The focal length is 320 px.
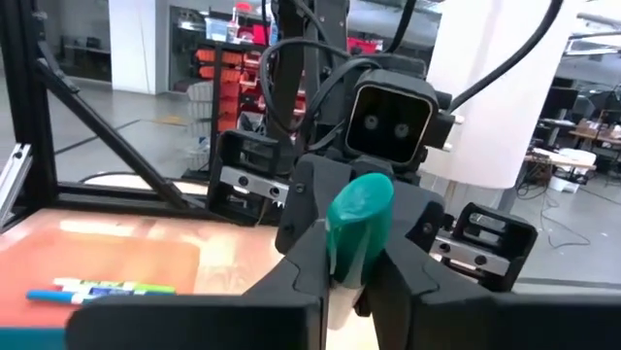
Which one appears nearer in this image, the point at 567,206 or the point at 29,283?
the point at 29,283

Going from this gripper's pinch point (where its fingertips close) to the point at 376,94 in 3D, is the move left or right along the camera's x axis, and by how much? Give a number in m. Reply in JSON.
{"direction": "right", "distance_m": 0.027}

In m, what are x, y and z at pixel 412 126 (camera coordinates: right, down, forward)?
(0.060, -0.030, 0.188)

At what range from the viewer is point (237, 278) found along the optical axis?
43.0cm

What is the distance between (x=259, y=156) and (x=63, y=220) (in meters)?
0.477

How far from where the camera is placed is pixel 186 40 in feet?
14.880

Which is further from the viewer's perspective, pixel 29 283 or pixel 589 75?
pixel 589 75

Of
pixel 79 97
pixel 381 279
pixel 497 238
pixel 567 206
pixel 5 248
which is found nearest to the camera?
pixel 381 279

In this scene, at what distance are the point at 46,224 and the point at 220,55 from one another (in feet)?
6.848

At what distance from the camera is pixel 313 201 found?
158 millimetres

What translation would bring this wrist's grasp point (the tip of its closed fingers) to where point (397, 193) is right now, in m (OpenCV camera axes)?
(0.034, -0.009, 0.056)

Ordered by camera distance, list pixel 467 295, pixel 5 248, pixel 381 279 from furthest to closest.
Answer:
pixel 5 248
pixel 381 279
pixel 467 295

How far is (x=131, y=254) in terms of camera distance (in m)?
0.441

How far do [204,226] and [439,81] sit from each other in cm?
43.8

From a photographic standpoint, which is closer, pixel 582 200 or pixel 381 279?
pixel 381 279

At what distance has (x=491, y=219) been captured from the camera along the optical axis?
18.1 centimetres

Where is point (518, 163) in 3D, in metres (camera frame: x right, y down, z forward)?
(0.280, -0.017, 0.422)

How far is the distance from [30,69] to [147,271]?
337 mm

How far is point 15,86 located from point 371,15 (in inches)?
166.24

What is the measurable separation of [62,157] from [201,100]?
1.346m

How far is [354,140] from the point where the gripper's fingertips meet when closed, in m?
0.100

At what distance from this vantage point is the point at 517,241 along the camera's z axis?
0.564ft

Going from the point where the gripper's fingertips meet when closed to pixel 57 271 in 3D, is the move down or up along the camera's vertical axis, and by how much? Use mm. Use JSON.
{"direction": "down", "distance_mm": 100}

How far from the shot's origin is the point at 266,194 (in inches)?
7.65

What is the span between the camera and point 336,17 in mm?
336

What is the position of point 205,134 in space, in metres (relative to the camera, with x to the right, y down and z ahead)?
(-0.917, -0.356, 2.670)

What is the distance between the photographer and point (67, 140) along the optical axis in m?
3.057
